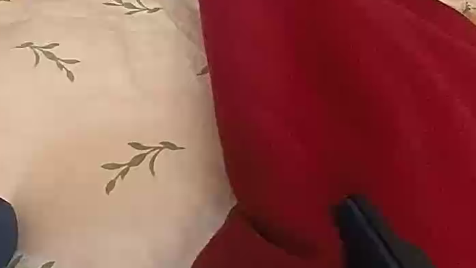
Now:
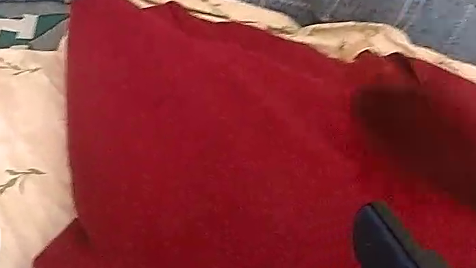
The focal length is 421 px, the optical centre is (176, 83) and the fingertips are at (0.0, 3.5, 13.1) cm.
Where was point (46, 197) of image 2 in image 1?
[185, 180]
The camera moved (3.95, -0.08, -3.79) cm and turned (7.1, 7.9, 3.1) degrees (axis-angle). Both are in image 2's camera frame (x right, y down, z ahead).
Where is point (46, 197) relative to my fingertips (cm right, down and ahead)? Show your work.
Same point in image 1: (185, 180)
Lens distortion: too large to triangulate
Depth: about 15.6 cm
Right of the camera: about -5.1 cm
Down from the camera: about 4.5 cm
Offset = (right, down, depth) - fingertips = (-5.1, 4.5, 15.6) - (0.0, 3.5, 13.1) = (-5.1, 1.0, 2.5) cm
Between the fingers? no
